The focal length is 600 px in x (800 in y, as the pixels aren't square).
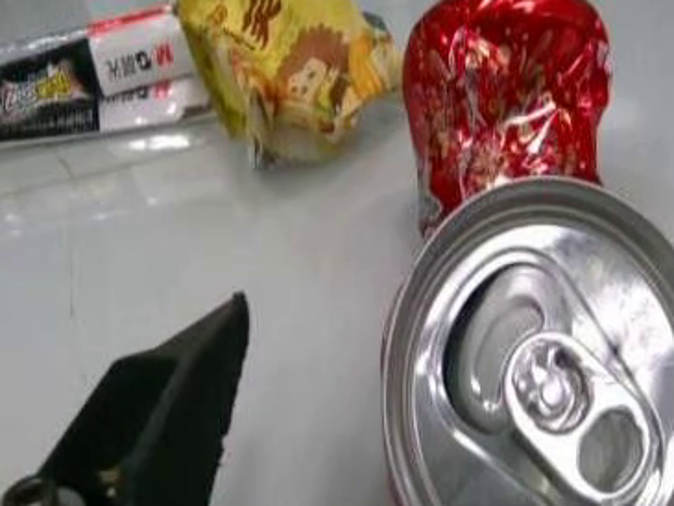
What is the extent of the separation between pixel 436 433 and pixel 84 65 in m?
0.245

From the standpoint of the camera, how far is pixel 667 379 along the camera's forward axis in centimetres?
9.1

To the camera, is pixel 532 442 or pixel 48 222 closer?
pixel 532 442

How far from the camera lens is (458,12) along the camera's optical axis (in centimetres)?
14.9

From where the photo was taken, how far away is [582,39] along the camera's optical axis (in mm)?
151

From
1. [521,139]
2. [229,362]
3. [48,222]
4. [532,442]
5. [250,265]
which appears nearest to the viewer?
[532,442]

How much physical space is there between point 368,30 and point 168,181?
3.56 inches

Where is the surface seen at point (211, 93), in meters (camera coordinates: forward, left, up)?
(0.261, 0.051, 0.049)

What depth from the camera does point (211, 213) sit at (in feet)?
0.732

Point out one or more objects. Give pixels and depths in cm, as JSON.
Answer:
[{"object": "yellow wrapper", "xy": [285, 48], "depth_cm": 24.3}, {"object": "red wrapper", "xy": [514, 76], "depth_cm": 14.7}, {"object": "upright can", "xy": [558, 401], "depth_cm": 9.1}, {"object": "packet", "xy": [21, 84], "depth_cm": 29.0}]

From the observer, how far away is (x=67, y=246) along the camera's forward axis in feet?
0.766

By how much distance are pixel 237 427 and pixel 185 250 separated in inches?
2.91

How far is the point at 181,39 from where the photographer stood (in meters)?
0.280

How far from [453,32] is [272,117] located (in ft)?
0.271

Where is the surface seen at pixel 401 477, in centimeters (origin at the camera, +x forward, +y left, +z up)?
(9.2, -1.0, -2.7)

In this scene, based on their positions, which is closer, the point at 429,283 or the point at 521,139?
the point at 429,283

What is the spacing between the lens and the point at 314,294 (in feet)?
0.579

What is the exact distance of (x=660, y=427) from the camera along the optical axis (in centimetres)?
8.8
